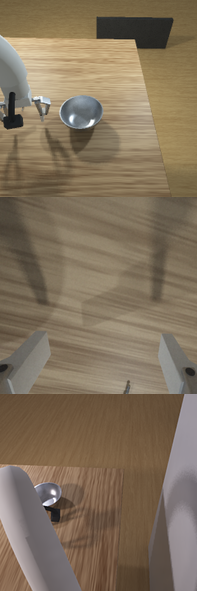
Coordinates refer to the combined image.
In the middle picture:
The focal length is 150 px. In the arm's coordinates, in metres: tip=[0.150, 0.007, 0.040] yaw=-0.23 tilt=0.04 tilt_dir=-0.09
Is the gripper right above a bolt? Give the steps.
Bolt: pixel (128, 389)
Where the gripper would land: (106, 327)
Error right in the picture ≈ 0.024 m
Error up in the picture ≈ -0.075 m
Picture right, in the arm's axes = (cos(yaw), sin(yaw)) = (cos(-0.23), sin(-0.23)) = (0.974, -0.228)
Picture up, in the arm's axes = (-sin(yaw), cos(yaw)) = (0.228, 0.974)
Move = error right × picture right + error up × picture up = 0.024 × (0.974, -0.228) + (-0.075) × (0.228, 0.974) = (0.006, -0.079) m
Target = tip + move = (0.150, 0.007) + (0.006, -0.079) = (0.156, -0.072) m
Distance to move = √(0.006² + (-0.079)²) = 0.079 m
Lined up (within 0.02 m)? 0.079 ≥ 0.02, so no
